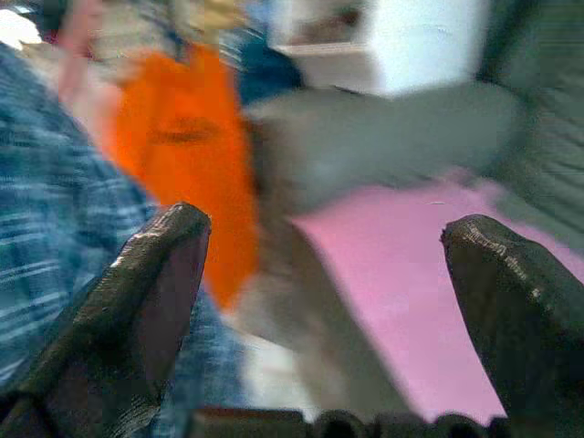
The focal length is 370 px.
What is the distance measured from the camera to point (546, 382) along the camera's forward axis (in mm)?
64

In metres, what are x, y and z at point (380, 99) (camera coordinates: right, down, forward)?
(0.202, -0.260, 0.853)

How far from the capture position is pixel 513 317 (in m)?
0.072

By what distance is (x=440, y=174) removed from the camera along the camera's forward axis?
825 mm

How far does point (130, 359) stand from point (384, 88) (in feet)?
2.861

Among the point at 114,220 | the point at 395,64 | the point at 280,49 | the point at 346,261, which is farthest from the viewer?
the point at 280,49

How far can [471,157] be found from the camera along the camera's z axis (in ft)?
2.742

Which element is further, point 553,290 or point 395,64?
point 395,64

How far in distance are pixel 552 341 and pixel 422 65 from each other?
2.981 ft

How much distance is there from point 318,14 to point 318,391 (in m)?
0.970

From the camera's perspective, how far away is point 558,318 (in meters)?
0.061

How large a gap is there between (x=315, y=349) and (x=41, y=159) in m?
0.914

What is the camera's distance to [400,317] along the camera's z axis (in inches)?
20.24

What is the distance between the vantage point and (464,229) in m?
0.093

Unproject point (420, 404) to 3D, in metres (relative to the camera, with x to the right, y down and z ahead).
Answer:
(0.145, 0.215, 0.419)

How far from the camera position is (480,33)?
3.040ft

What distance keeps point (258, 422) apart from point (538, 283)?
0.054 metres

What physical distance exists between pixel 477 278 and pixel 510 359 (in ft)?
0.059

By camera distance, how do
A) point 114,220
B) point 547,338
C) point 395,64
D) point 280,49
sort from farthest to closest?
point 280,49 > point 395,64 > point 114,220 > point 547,338

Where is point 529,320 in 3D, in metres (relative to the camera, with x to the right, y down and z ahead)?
(0.043, 0.019, 0.067)

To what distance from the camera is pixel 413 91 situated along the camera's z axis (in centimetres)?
87.8

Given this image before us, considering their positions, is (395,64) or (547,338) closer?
(547,338)

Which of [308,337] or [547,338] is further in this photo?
[308,337]
